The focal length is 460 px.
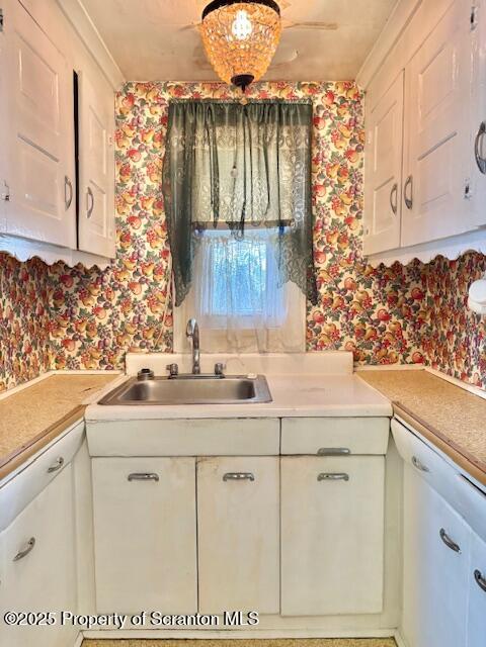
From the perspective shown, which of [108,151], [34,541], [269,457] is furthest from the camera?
[108,151]

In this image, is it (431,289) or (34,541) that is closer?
(34,541)

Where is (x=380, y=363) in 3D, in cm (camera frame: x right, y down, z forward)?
(69, 20, 234)

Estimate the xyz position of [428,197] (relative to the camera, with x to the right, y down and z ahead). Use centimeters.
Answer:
(62, -42, 154)

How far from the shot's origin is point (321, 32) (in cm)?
183

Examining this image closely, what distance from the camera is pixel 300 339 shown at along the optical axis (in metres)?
2.29

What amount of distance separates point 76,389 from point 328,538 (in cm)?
115

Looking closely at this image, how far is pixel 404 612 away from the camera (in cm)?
164

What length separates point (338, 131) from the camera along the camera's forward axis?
7.46ft

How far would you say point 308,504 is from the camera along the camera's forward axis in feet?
5.51

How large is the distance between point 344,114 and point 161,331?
4.57ft

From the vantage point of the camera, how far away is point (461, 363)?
1.96 metres

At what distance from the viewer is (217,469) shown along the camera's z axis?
1674 mm

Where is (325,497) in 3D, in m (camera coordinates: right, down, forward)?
(0.30, 0.63, 1.68)

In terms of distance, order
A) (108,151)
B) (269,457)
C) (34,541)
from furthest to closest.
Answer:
(108,151) > (269,457) > (34,541)

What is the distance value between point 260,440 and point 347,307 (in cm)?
95

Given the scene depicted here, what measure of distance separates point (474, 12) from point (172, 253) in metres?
1.45

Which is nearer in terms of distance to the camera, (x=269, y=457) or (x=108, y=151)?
(x=269, y=457)

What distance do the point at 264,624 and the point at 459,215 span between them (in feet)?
5.19

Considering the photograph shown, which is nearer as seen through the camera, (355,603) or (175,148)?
(355,603)

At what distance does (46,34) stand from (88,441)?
1.36 meters

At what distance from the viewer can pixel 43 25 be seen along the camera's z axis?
146 cm

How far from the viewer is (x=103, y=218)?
2068mm
